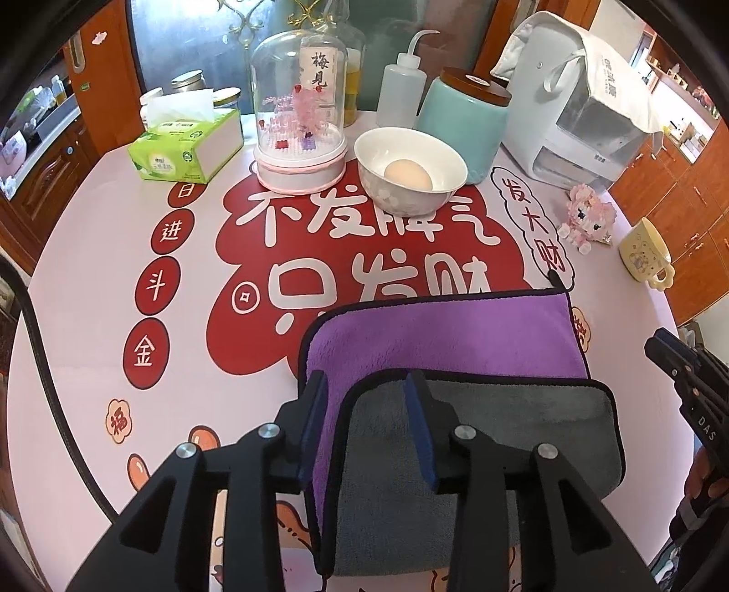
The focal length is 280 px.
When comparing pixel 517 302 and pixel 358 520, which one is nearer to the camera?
pixel 358 520

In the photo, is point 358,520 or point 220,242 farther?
point 220,242

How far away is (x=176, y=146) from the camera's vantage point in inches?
8.86

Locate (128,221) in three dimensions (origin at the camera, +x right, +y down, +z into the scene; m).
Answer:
(-0.292, -0.110, 0.246)

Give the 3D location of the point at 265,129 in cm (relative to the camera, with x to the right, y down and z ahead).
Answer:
(-10.0, -18.6, 23.6)

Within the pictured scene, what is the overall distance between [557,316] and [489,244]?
0.364ft

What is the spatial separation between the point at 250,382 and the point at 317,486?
0.09 metres

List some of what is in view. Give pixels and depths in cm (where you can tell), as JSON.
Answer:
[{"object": "egg", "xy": [410, 171], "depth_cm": 25.3}, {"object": "pink printed tablecloth", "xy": [91, 283]}]

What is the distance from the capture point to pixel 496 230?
11.74 inches

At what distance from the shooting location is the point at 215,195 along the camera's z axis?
27.3cm

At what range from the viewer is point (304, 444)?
7.6 cm

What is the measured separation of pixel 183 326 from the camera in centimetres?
20.5

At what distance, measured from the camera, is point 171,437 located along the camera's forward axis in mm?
164

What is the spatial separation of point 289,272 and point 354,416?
0.13 metres

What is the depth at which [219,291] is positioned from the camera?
0.734 feet

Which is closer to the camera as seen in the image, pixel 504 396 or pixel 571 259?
pixel 504 396

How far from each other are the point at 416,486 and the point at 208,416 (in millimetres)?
160

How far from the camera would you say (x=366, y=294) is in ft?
0.78
